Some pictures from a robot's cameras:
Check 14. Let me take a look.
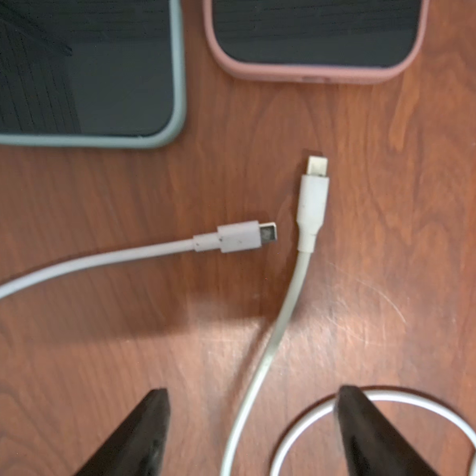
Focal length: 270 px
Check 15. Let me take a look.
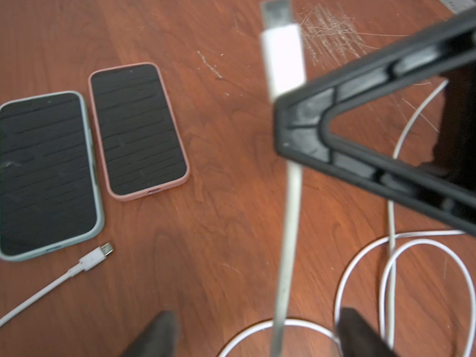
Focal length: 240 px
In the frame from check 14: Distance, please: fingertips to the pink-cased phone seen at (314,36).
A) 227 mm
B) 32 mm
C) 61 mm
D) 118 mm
D) 118 mm
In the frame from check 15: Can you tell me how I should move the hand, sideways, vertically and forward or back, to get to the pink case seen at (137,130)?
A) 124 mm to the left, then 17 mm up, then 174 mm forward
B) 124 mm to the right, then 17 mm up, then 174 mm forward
A) 124 mm to the left, then 17 mm up, then 174 mm forward
